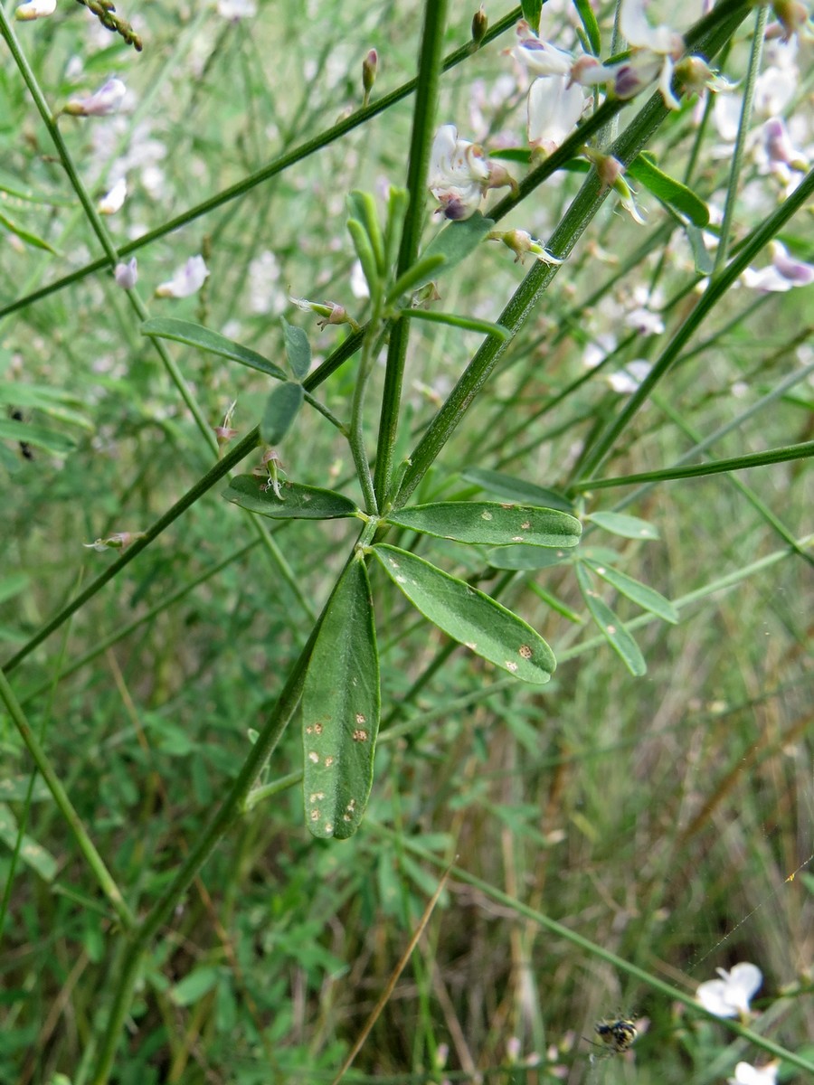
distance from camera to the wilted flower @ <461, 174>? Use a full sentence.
The camera is separated from the wilted flower @ <461, 174> by 147 mm.

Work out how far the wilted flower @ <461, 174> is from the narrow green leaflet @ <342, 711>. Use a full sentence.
The direct distance between the wilted flower @ <461, 174> and the narrow green leaflet @ <342, 711> works out to 58 mm.

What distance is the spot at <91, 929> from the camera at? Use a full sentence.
Seen from the camera, the spot at <91, 929> lies at a depth of 270 mm.

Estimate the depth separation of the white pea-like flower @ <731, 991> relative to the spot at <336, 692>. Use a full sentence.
From the camera, the white pea-like flower @ <731, 991> is more distant than the spot at <336, 692> by 76 mm.

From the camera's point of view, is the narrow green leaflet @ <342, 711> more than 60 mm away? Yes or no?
Yes.

